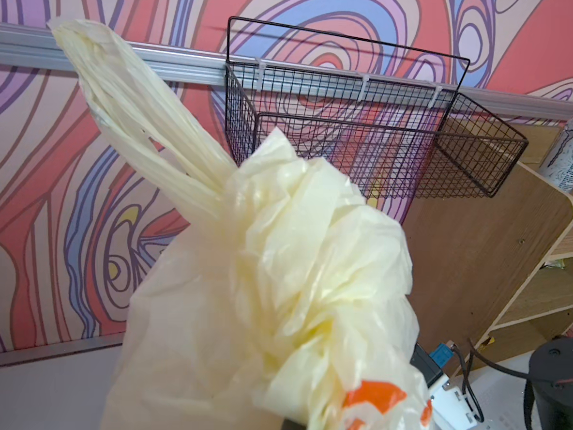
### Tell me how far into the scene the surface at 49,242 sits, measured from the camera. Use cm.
50.4 cm

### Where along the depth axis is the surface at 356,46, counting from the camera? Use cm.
48.1 cm

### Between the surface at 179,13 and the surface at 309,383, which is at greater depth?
the surface at 179,13

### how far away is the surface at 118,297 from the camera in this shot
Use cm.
59.1 cm

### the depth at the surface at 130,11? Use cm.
38.4 cm

